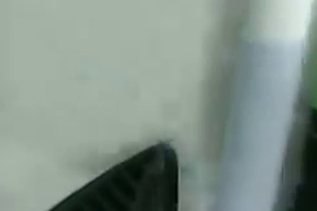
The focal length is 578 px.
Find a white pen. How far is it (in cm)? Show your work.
Position in the image: (259, 93)
Opposite edges: (221, 163), (280, 174)
Span in pixels = sqrt((280 - 221)^2 + (174 - 163)^2) = 60 px
Physical span ≈ 1.2 cm
Distance from the camera = focal length * physical span / span in pixels = 578 * 1.2 / 60 = 11.6 cm
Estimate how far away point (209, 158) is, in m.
0.129
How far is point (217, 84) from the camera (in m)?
0.121
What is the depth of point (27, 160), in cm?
12.9
